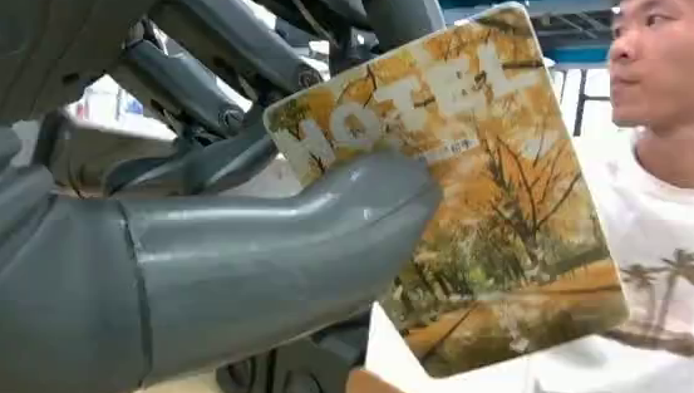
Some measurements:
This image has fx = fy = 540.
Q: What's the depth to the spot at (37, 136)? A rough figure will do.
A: about 100 centimeters
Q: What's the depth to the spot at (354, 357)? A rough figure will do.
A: about 37 centimeters
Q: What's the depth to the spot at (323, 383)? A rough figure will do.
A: about 39 centimeters
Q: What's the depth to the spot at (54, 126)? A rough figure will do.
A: about 99 centimeters
